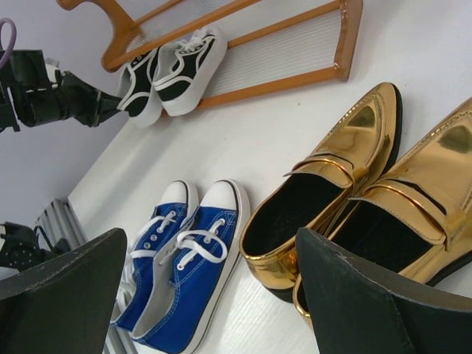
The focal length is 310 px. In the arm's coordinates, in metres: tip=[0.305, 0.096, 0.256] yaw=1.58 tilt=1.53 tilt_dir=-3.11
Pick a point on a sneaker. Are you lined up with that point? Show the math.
Sneaker: at (192, 274)
Spot straight below the gripper: (343, 334)
Gap right in the picture ≈ -0.162 m
Gap up in the picture ≈ 0.086 m
Picture right, in the arm's axes = (cos(yaw), sin(yaw)) = (cos(1.58), sin(1.58)) = (-0.009, 1.000)
Picture up, in the arm's axes = (-sin(yaw), cos(yaw)) = (-1.000, -0.009)
Move = gap right × picture right + gap up × picture up = -0.162 × (-0.009, 1.000) + 0.086 × (-1.000, -0.009) = (-0.085, -0.163) m
New position = tip + move = (0.305, 0.096) + (-0.085, -0.163) = (0.220, -0.067) m
Length of the move = √((-0.085)² + (-0.163)²) = 0.184 m
Lined up (within 0.02 m)? 0.184 ≥ 0.02, so no
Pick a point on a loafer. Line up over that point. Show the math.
Loafer: at (358, 150)
Spot straight below the gripper: (343, 334)
Gap right in the picture ≈ 0.074 m
Gap up in the picture ≈ 0.171 m
Picture right, in the arm's axes = (cos(yaw), sin(yaw)) = (cos(1.58), sin(1.58)) = (-0.009, 1.000)
Picture up, in the arm's axes = (-sin(yaw), cos(yaw)) = (-1.000, -0.009)
Move = gap right × picture right + gap up × picture up = 0.074 × (-0.009, 1.000) + 0.171 × (-1.000, -0.009) = (-0.172, 0.072) m
New position = tip + move = (0.305, 0.096) + (-0.172, 0.072) = (0.133, 0.168) m
Length of the move = √((-0.172)² + 0.072²) = 0.186 m
Lined up to begin with (within 0.02 m)? 0.186 ≥ 0.02, so no
